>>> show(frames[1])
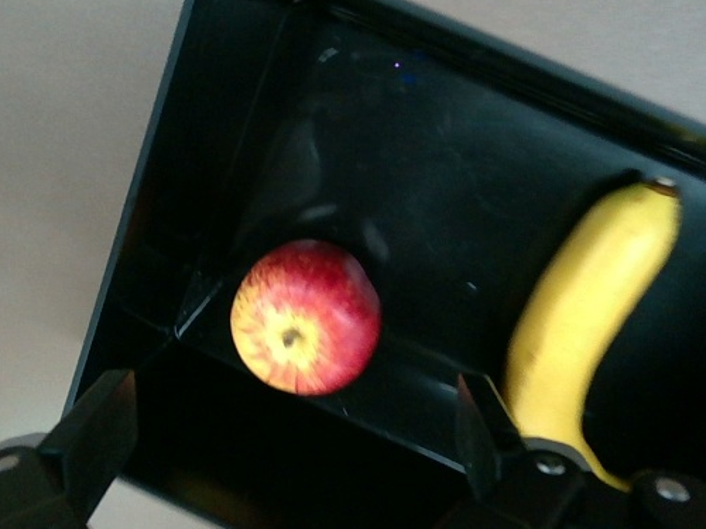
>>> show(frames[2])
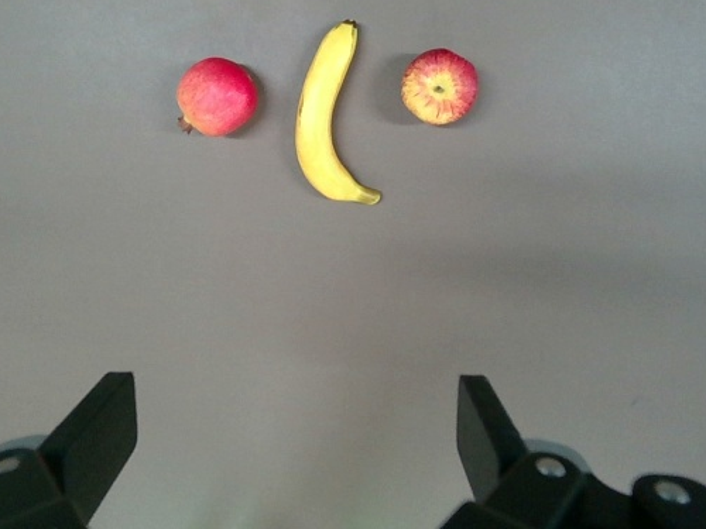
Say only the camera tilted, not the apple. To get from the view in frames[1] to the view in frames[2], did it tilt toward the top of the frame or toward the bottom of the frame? toward the bottom of the frame
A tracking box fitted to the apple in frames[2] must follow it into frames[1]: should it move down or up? down
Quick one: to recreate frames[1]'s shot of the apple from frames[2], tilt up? yes
